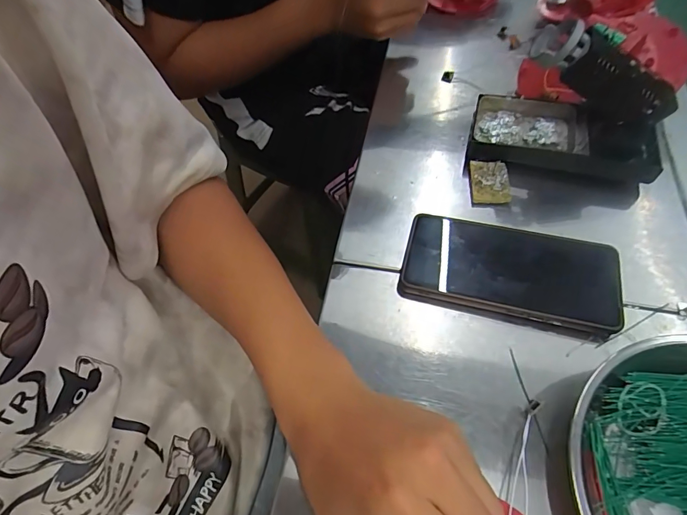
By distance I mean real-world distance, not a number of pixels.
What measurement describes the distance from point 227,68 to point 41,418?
0.565 meters

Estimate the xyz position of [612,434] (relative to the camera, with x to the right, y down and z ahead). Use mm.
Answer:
(175, 115, 269)

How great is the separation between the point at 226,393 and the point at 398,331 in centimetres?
17.8

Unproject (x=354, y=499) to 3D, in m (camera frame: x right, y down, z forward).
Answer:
(0.005, 0.117, 0.197)

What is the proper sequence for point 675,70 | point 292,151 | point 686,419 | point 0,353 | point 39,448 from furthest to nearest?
1. point 292,151
2. point 675,70
3. point 686,419
4. point 39,448
5. point 0,353

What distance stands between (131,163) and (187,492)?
0.263 meters

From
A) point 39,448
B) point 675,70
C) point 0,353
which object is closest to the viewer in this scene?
point 0,353

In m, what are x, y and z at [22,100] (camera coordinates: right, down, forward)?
(-0.138, -0.067, 0.171)

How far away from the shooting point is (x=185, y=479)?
0.327 metres

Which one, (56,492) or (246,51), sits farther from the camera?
(246,51)

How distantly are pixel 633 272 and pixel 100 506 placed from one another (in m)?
0.427

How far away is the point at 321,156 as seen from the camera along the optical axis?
725 millimetres

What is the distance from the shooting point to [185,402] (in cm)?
33.2

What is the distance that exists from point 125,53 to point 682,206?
1.517 ft

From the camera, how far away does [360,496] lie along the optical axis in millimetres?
194

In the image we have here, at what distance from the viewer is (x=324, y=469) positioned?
0.706ft

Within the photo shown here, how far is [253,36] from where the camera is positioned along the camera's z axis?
1.859 feet

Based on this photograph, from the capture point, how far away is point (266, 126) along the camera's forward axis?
0.704m

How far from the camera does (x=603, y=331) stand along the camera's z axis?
310 mm

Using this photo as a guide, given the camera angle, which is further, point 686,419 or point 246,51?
point 246,51

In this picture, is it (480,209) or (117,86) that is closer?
(117,86)

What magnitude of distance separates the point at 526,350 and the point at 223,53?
1.857 ft

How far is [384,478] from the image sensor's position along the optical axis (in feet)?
0.624
